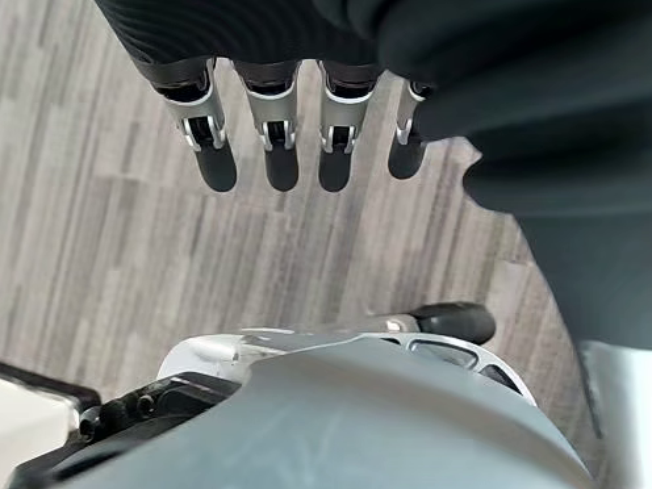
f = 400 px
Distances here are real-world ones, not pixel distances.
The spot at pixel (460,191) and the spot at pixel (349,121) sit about 43.8 cm from each other.
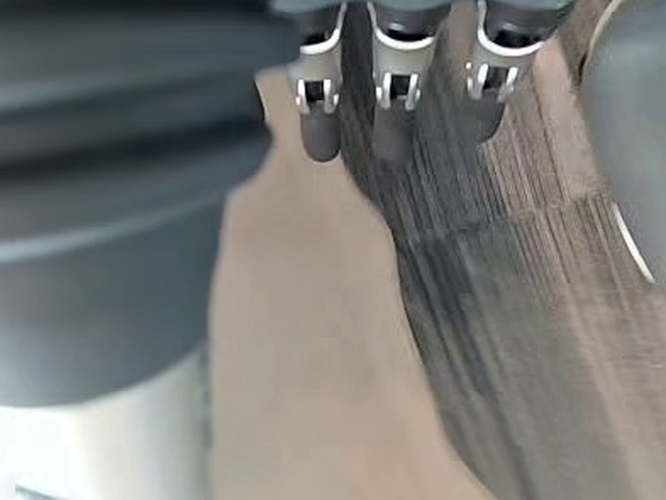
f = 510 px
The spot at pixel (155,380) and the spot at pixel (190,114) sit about 3.6 cm from each other.
